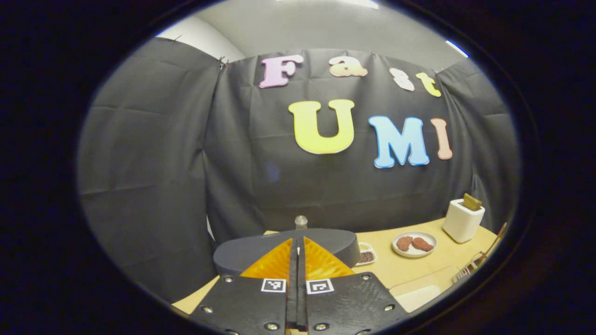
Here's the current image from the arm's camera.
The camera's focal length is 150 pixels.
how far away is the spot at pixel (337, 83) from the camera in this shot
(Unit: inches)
28.9 inches

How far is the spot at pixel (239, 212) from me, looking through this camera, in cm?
76.0 centimeters

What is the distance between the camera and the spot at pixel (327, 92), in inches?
29.0 inches

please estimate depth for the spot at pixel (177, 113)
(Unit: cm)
57.2 centimeters

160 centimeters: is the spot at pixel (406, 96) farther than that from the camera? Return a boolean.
false

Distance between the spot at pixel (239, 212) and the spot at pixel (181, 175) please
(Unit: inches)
15.8 inches

